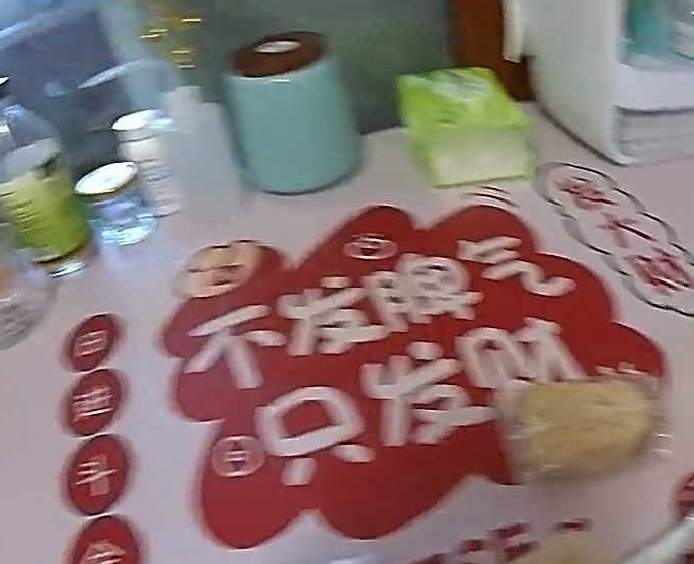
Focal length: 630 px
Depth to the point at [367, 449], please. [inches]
~14.1 inches
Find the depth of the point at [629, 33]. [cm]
~46.8 centimetres
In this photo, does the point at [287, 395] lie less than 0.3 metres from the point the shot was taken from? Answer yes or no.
no
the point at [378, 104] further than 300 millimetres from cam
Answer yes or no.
yes
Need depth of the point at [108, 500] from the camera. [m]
~0.353 metres
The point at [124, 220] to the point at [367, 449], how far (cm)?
~34.6 centimetres
